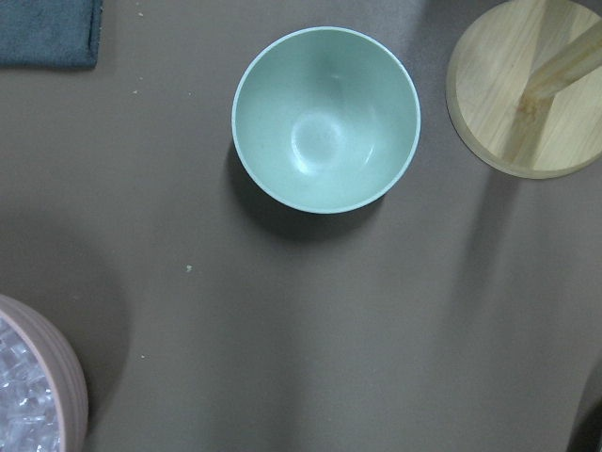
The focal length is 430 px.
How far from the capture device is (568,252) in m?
0.355

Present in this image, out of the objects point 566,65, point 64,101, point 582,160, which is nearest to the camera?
point 566,65

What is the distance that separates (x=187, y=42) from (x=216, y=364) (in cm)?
27.2

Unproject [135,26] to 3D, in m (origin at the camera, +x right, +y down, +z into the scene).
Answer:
(-0.142, -0.169, 0.372)

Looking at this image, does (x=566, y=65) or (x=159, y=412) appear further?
(x=159, y=412)

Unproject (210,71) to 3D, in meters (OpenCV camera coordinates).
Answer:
(-0.078, -0.130, 0.369)

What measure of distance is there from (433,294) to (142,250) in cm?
24.4

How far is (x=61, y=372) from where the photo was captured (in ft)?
0.913

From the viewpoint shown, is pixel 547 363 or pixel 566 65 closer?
pixel 566 65

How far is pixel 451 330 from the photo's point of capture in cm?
35.5

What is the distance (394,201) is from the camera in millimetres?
361

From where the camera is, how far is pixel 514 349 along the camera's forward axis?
0.353 metres

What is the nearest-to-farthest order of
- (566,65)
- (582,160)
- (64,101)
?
1. (566,65)
2. (582,160)
3. (64,101)

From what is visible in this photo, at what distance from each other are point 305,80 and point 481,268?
0.685ft

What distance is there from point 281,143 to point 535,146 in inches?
8.05

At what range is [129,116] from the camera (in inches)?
14.53

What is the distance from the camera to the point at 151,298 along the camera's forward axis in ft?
1.188

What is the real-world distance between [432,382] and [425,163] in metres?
0.179

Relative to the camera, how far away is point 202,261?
0.362 metres

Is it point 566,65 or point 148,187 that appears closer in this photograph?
point 566,65

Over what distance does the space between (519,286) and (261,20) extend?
30.9 cm

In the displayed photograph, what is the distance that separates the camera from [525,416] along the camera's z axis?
350 mm

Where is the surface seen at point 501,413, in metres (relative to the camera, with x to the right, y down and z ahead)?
(0.161, 0.153, 0.351)
